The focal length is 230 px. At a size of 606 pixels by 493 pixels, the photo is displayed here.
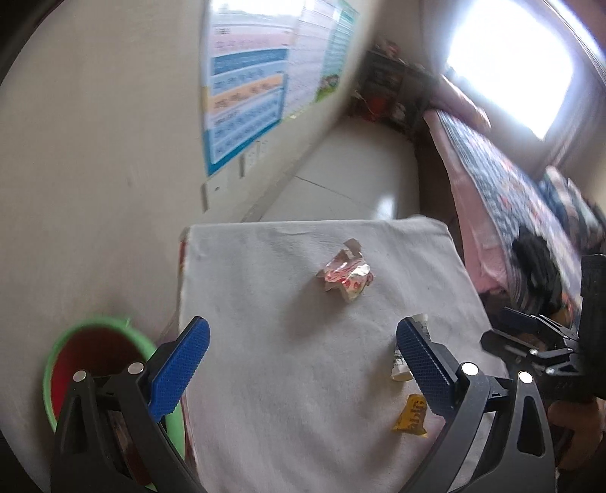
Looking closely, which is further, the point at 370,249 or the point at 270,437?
the point at 370,249

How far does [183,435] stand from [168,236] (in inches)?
16.19

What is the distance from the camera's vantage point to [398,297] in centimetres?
35.0

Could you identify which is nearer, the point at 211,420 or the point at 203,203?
the point at 211,420

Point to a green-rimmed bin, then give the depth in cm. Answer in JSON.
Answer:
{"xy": [114, 330], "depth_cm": 21.4}

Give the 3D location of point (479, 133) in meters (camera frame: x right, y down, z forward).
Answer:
(1.549, -1.070, 1.386)

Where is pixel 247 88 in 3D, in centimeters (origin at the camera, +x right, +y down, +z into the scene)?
(-13.7, -41.3, 45.5)

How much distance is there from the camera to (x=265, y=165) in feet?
2.645

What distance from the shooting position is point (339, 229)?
1.331 ft

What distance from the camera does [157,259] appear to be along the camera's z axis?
0.443 metres

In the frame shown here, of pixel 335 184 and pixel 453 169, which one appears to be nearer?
pixel 453 169

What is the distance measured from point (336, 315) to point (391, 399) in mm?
146

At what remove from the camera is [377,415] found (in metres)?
0.240

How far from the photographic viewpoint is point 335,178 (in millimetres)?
1260

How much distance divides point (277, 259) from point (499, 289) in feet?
1.718

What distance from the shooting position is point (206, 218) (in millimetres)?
585

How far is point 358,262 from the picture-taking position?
33.8 centimetres

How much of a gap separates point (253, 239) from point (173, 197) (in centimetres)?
22.0
